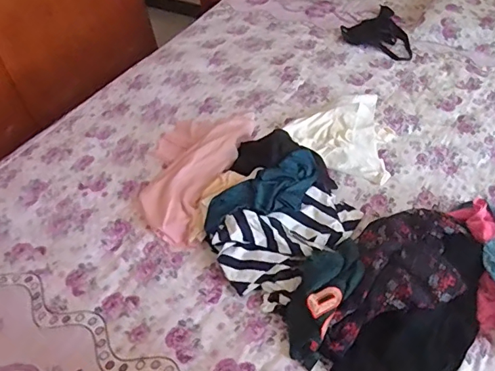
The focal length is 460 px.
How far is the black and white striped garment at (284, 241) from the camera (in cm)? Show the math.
Edges: (333, 194), (238, 293)
Real span: about 30.5 cm
Apparent span = sqrt((333 - 238)^2 + (293 - 194)^2) = 137 px
Distance from the camera = focal length * real span / apparent span = 460 * 30.5 / 137 = 102.4 cm
